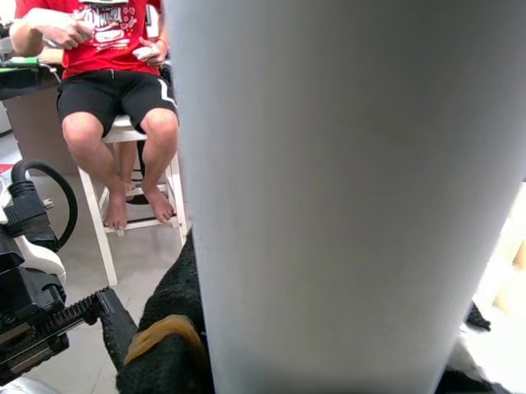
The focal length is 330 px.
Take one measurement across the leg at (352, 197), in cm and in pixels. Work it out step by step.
Physical size: about 5.3 cm
Edges: (188, 197), (514, 197)
Size in pixels = 514 - 188 = 326 px
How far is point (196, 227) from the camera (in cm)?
6.1
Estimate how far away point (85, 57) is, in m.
0.987
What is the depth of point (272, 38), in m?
0.041
